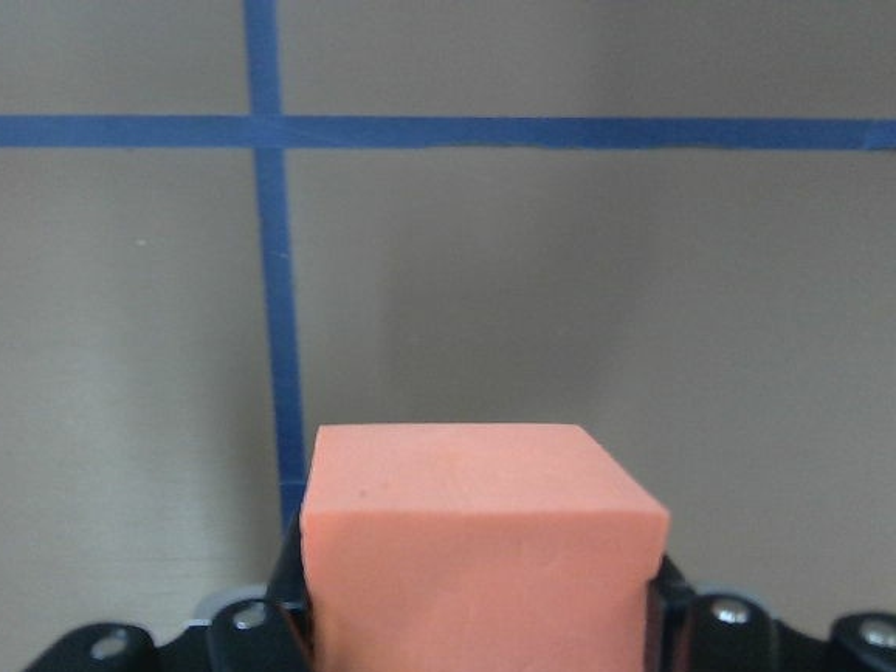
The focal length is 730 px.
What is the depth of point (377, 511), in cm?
11.7
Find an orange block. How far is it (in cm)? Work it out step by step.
Pixel: (481, 558)
Edges: (307, 583), (645, 583)
Size in pixels = 645 - 307 = 338 px
Real size ≈ 5.6 cm
Depth = focal length * real size / size in pixels = 730 * 5.6 / 338 = 12.1 cm
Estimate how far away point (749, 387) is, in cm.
25.3
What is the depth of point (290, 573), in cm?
12.4
